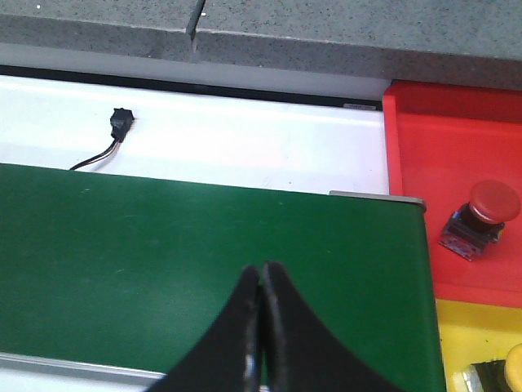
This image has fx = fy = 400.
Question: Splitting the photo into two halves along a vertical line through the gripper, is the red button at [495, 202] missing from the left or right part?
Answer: left

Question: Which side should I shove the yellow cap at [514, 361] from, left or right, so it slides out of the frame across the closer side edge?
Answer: left

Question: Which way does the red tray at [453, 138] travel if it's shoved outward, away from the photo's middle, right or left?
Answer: right

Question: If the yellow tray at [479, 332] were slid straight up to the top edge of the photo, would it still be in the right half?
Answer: yes

